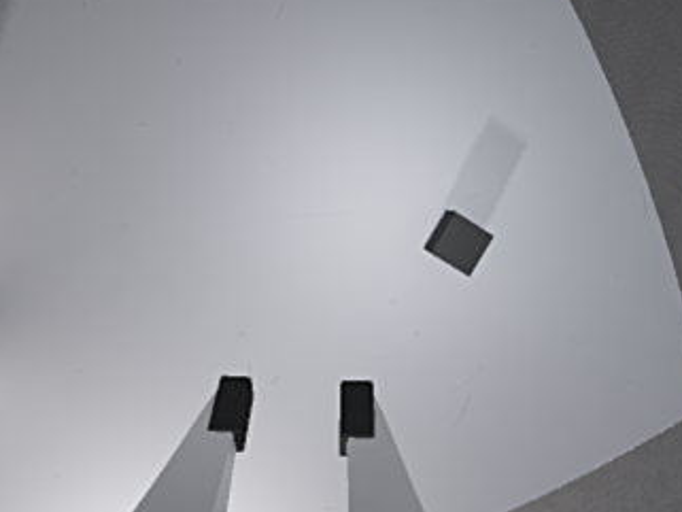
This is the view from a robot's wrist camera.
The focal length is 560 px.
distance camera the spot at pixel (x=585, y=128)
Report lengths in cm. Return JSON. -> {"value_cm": 37.1}
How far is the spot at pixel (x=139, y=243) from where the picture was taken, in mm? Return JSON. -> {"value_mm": 381}
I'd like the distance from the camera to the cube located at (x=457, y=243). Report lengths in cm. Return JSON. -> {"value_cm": 34.9}
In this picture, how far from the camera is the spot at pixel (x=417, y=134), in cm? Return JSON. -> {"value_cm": 37.2}
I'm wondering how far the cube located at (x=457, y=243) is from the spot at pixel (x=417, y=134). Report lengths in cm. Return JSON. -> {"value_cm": 8.1}
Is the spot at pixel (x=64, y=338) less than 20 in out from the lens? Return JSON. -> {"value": true}
